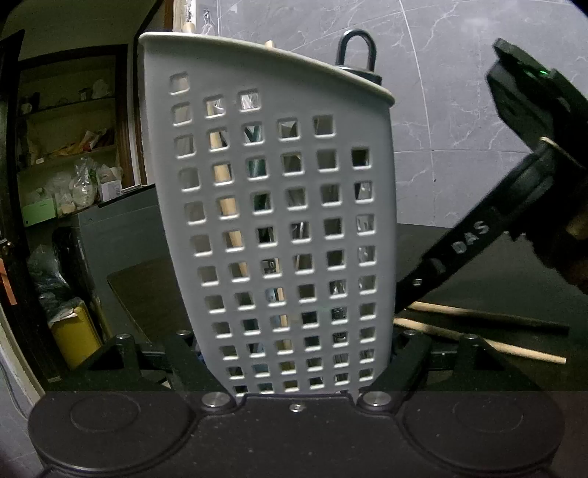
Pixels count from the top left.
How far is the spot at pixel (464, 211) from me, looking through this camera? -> 0.430 meters.
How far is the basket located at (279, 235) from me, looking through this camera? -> 0.082 meters.
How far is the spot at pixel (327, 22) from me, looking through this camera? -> 0.456 meters.
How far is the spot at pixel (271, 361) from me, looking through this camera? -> 0.093 meters.
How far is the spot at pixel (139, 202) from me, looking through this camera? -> 0.969 meters.
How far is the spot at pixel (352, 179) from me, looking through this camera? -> 0.078 meters.
